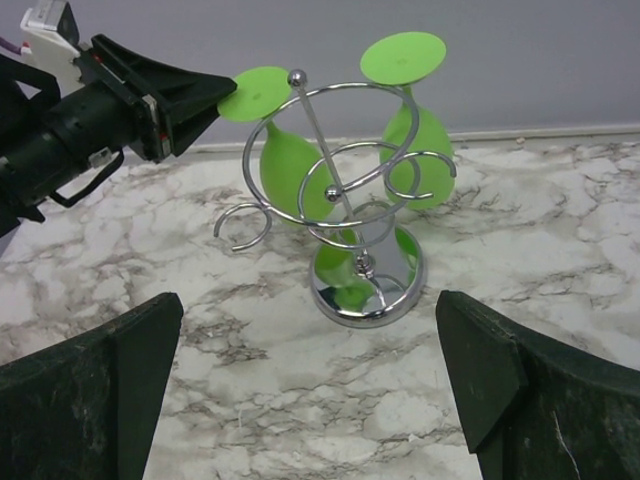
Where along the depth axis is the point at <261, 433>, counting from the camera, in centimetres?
The point at <261, 433> lies at roughly 47.9 centimetres from the camera.
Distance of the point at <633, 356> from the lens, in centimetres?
The point at <633, 356> is at a depth of 42.0 centimetres.
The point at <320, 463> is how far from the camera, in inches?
Looking through the camera, the point at <320, 463> is about 17.5 inches away.
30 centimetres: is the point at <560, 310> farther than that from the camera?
yes
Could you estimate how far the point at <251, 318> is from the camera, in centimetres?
The distance between the lens and the point at <251, 318> is 56.1 centimetres.
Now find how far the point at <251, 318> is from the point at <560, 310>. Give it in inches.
The direct distance between the point at <560, 310> and the point at <251, 318> works out to 14.3 inches.
